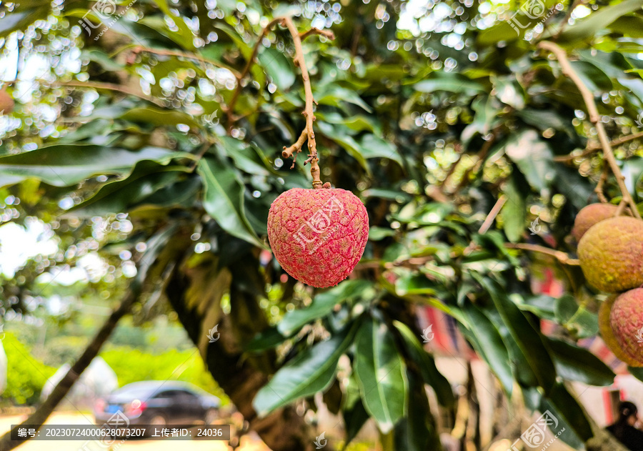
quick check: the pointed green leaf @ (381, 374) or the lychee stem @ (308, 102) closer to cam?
lychee stem
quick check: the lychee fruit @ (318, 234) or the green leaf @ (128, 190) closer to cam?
lychee fruit
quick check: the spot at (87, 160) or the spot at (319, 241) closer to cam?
spot at (319, 241)
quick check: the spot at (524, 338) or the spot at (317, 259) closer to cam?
spot at (317, 259)
